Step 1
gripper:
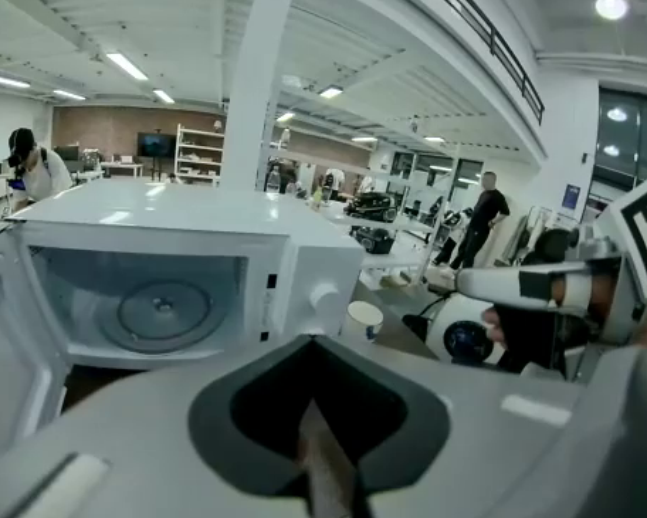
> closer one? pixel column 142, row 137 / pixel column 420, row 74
pixel column 420, row 74
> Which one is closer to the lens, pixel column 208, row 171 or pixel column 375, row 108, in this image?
pixel column 375, row 108
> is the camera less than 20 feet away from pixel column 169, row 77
yep
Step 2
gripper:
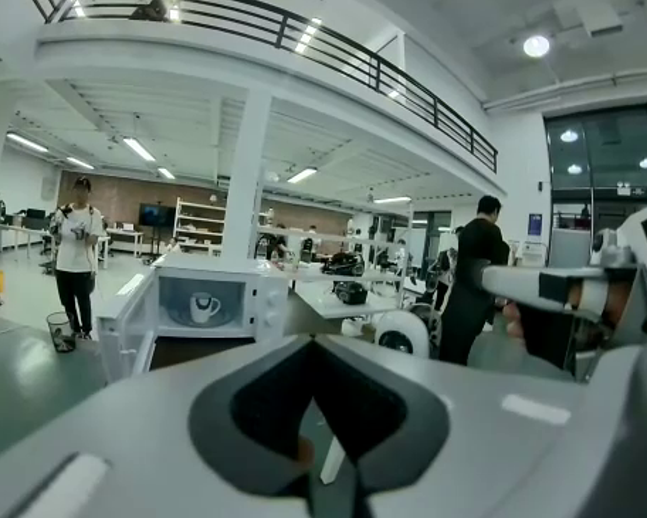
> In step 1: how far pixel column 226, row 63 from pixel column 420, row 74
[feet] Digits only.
9
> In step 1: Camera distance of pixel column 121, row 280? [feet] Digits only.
1
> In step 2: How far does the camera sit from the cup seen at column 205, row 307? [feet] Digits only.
2
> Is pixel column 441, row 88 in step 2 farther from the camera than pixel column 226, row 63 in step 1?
yep
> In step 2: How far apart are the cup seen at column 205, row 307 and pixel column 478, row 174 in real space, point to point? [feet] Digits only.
14
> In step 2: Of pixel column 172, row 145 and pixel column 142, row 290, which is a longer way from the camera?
pixel column 172, row 145
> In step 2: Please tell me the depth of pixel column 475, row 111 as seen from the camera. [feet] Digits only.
12
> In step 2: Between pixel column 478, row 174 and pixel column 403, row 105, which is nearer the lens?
pixel column 403, row 105
